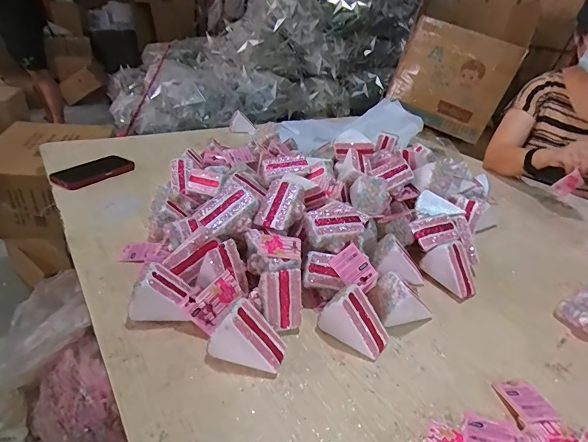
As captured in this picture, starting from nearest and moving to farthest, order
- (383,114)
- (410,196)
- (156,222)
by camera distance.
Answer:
(156,222) → (410,196) → (383,114)

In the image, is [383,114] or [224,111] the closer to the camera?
[383,114]

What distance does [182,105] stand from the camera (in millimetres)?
2440

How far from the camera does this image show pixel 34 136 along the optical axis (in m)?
1.225

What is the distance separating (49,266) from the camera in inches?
52.88

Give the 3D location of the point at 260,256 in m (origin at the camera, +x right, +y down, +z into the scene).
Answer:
(-0.047, 0.050, 0.516)

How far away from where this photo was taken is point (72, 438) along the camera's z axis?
3.094ft

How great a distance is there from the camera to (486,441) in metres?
0.369

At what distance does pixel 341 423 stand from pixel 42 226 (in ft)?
3.682

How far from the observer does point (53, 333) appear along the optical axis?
37.07 inches

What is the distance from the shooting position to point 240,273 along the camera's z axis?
0.523 metres

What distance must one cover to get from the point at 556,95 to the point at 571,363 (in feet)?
3.254

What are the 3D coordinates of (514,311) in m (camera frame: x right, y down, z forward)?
(0.355, 0.145, 0.586)

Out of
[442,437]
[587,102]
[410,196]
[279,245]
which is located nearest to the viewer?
[442,437]

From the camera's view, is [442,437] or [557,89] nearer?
[442,437]

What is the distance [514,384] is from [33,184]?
3.904ft

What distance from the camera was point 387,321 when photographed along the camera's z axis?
51.0cm

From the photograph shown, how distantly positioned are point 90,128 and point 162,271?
1037 mm

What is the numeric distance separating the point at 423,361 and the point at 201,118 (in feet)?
7.638

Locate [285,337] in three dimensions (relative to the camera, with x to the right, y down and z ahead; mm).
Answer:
(-11, 156, 489)

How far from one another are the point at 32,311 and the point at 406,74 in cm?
253.7

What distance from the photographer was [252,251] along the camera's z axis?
0.535 metres

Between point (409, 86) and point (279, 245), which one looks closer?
point (279, 245)
